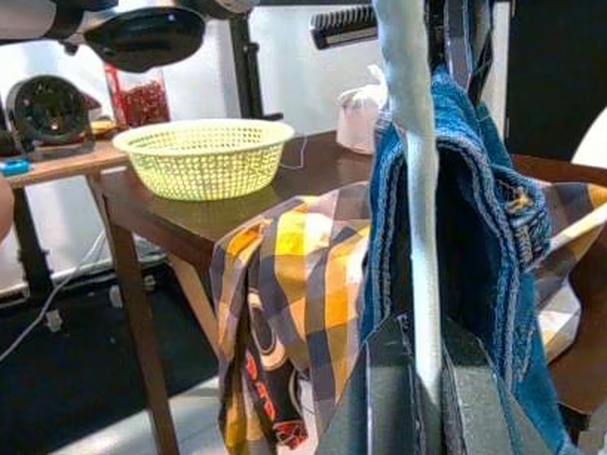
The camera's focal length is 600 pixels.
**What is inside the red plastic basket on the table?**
The basket is pale yellow-green, not red, and nothing can be seen inside it.

**What is the distance between the camera and point (247,172)? No need to be exact.**
37 inches.

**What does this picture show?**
A gripper is in front of blue denim and a checked cloth hanging over the edge of a dark brown table, with a pale yellow basket and other items behind.

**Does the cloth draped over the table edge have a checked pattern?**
Yes, it does.

